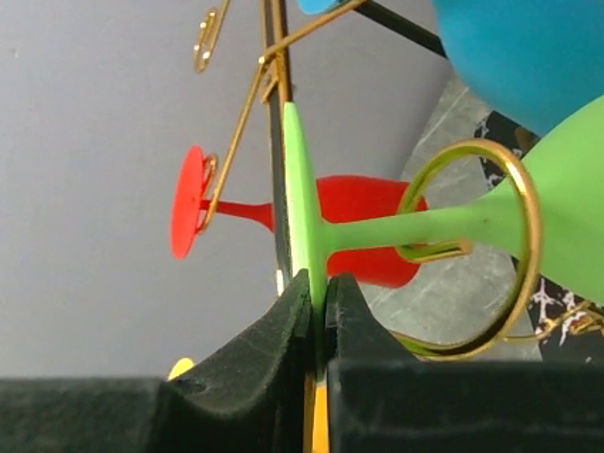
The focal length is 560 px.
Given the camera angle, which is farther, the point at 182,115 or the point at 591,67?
the point at 182,115

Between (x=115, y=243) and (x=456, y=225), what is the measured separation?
21.38 inches

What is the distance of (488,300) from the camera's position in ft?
1.62

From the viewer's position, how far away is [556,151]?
0.15 m

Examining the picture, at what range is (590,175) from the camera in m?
0.14

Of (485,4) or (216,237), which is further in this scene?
(216,237)

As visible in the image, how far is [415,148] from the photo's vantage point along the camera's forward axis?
645 mm

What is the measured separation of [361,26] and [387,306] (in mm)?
310

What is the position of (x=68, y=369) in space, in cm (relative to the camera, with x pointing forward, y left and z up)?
(69.4, 27.7, -17.1)

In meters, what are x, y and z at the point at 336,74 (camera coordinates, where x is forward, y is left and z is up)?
(0.619, -0.039, 0.170)

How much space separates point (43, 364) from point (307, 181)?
2.110 feet

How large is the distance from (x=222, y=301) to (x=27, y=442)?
691mm

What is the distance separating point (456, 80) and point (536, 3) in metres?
0.36

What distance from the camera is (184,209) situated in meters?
0.37

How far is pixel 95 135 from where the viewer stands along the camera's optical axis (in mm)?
577

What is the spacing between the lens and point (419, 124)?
2.227ft

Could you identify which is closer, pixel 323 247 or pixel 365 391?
pixel 365 391

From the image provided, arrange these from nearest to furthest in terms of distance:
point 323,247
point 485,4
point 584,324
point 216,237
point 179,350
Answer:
point 323,247, point 485,4, point 584,324, point 216,237, point 179,350

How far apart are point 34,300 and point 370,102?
1.429 ft

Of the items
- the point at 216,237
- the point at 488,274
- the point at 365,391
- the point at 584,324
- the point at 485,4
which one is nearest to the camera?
the point at 365,391

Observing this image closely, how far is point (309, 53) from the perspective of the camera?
600 mm

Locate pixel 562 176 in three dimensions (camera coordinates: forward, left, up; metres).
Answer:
(0.147, -0.071, 0.014)

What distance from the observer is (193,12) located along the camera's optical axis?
55.0 cm
